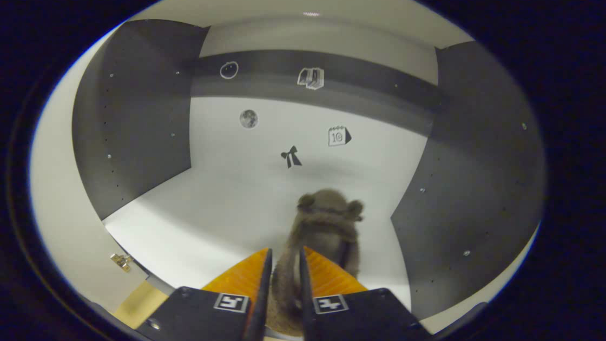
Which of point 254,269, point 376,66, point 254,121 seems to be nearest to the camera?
point 254,269

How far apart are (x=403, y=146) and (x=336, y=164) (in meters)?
0.130

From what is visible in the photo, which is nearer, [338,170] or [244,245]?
[244,245]

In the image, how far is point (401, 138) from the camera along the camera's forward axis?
26.6cm

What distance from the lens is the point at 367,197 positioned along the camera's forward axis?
319mm

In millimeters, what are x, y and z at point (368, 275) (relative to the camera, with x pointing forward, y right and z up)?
(183, 94, -157)

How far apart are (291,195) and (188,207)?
199 mm

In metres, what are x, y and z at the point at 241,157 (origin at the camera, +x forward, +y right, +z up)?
(0.336, -0.123, 0.030)

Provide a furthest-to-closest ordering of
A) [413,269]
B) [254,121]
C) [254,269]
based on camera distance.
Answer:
[254,121], [413,269], [254,269]

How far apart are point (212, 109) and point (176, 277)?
34.1 centimetres

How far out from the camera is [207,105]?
304mm

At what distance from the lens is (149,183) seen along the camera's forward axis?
243 millimetres

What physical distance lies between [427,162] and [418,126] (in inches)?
2.77

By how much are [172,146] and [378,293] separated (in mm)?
417

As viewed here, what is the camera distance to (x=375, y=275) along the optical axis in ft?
0.604

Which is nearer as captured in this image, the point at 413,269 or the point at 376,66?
the point at 413,269

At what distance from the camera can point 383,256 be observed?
0.724 ft

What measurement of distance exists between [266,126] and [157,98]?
0.231 m

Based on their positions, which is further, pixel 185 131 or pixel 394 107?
pixel 185 131

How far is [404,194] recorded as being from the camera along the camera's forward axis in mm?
298

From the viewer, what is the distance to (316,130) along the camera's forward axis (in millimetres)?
292

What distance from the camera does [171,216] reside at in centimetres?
21.2

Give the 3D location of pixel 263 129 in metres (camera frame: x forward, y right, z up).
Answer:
(0.307, -0.071, 0.086)
